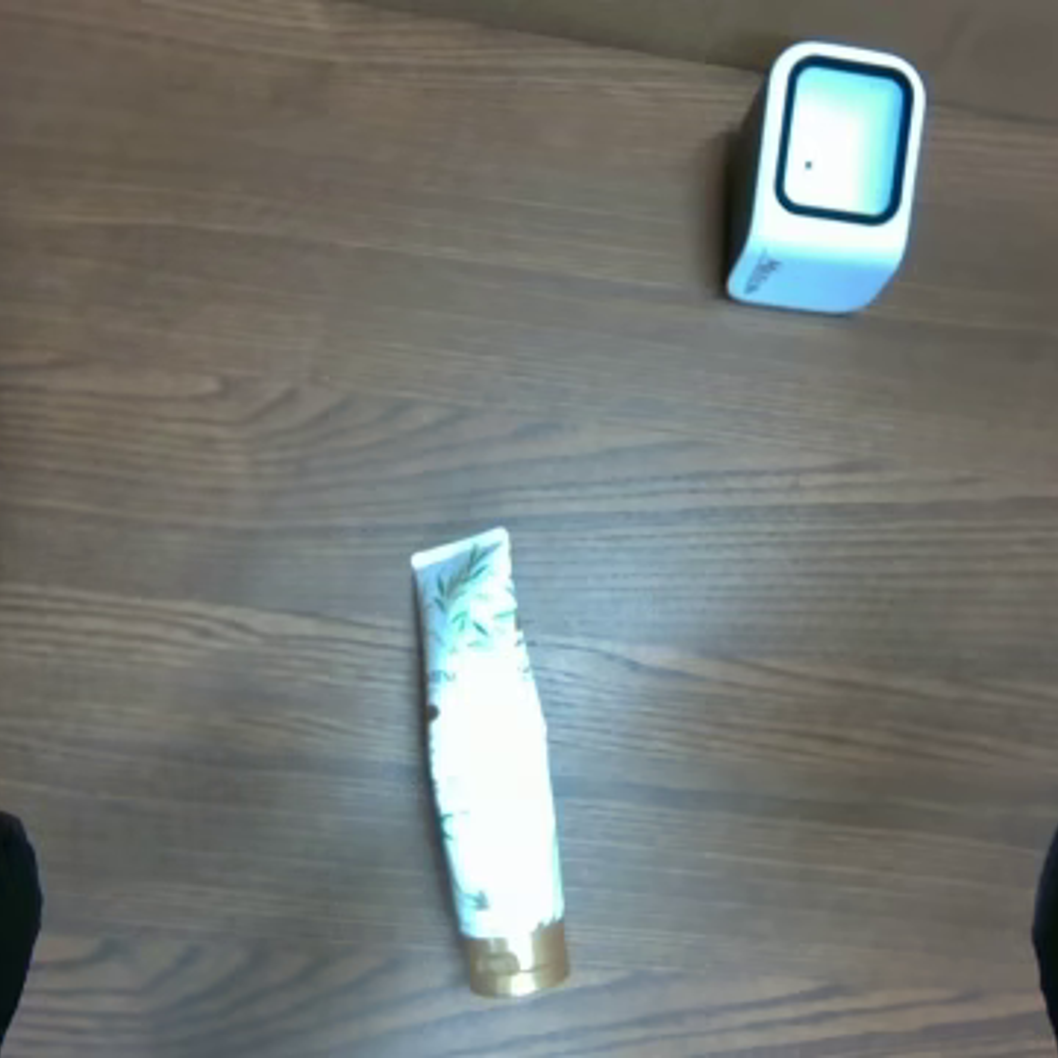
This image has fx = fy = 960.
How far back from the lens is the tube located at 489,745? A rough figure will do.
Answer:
18 in.
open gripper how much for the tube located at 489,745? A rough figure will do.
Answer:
2 in.
